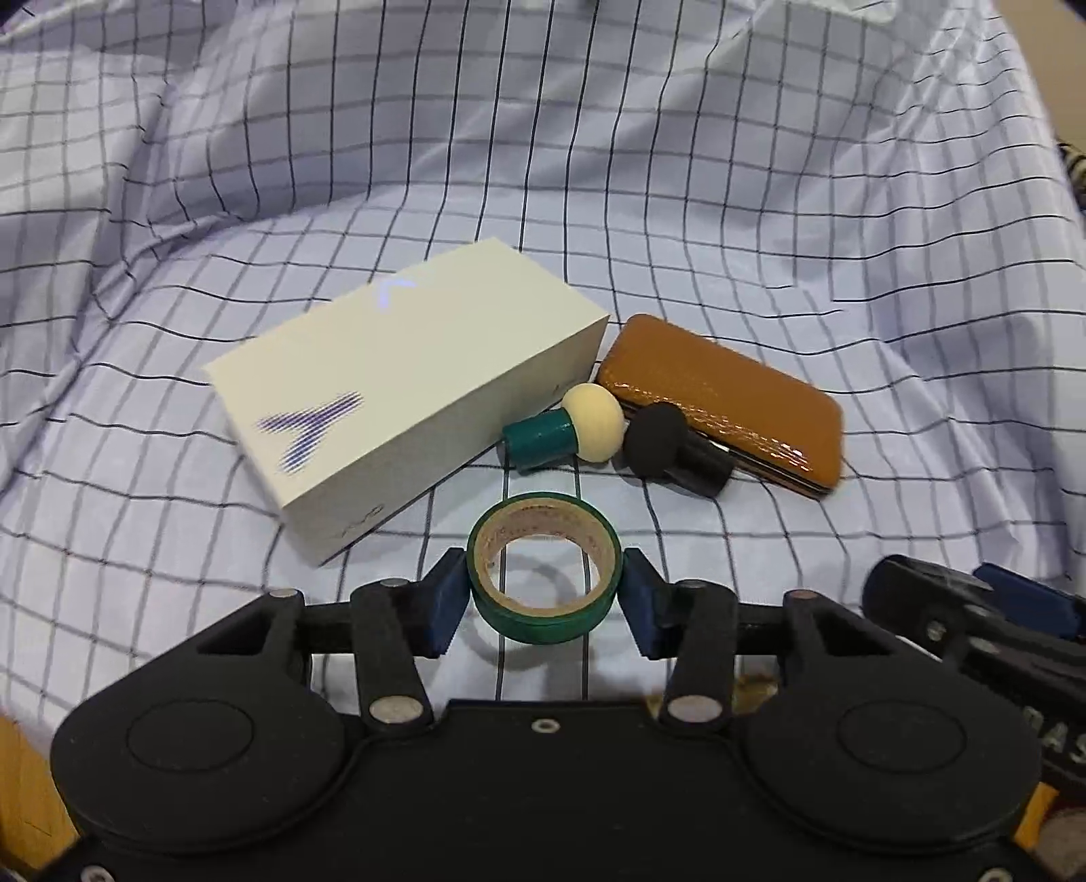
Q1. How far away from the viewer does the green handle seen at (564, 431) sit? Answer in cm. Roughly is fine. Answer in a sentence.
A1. The distance from the camera to the green handle seen at (564, 431) is 23 cm.

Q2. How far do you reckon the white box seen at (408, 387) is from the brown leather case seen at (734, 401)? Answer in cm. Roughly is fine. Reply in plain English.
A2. Straight-line distance, the white box seen at (408, 387) to the brown leather case seen at (734, 401): 17 cm.

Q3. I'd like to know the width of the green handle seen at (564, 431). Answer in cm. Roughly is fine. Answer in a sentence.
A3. The span of the green handle seen at (564, 431) from edge to edge is 3 cm.

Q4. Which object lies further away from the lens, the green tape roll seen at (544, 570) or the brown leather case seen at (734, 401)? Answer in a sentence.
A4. Comparing the brown leather case seen at (734, 401) and the green tape roll seen at (544, 570), the more distant object is the brown leather case.

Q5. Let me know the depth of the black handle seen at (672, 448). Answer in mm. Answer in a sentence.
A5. The camera sees the black handle seen at (672, 448) at a depth of 234 mm.

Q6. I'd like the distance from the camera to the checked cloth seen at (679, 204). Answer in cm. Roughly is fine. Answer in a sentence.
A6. Looking through the camera, the checked cloth seen at (679, 204) is about 39 cm away.

